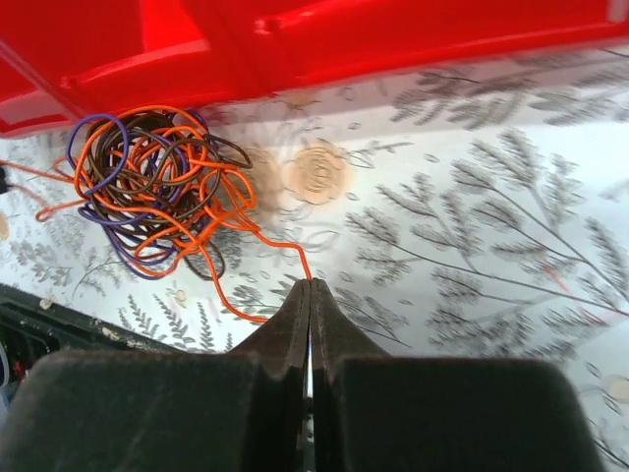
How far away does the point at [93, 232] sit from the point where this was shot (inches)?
Depth: 11.2 in.

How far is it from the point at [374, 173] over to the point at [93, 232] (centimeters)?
About 22.6 cm, straight-line.

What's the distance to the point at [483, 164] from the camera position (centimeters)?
Around 13.9 cm.

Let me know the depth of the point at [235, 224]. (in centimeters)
Approximately 19.4 cm.

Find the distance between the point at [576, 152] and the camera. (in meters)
It's 0.124 m away.

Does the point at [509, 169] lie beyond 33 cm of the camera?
no

